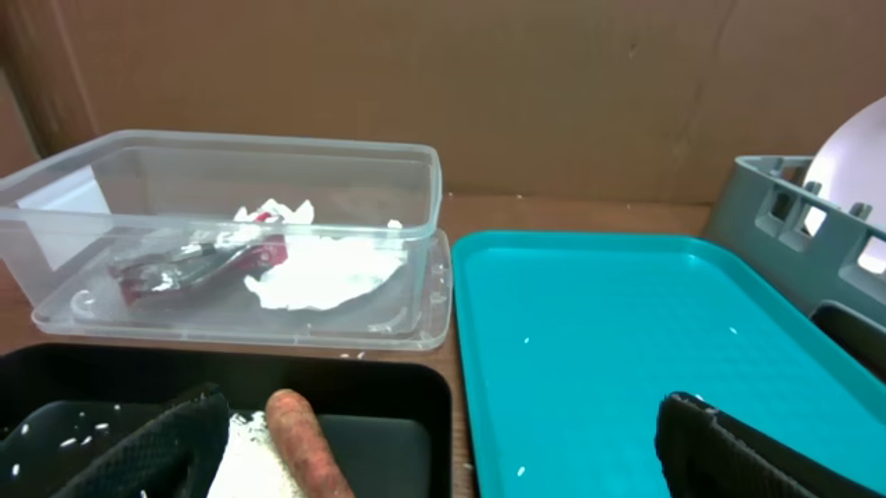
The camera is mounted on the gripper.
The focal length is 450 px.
remaining gripper advance to the teal tray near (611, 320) - 25.1 cm
remaining gripper advance to the carrot - 10.9 cm
the carrot up/down offset (gripper frame) - down 12.6 cm
the carrot left/right of gripper - left
L/R of the teal tray w.r.t. gripper - right
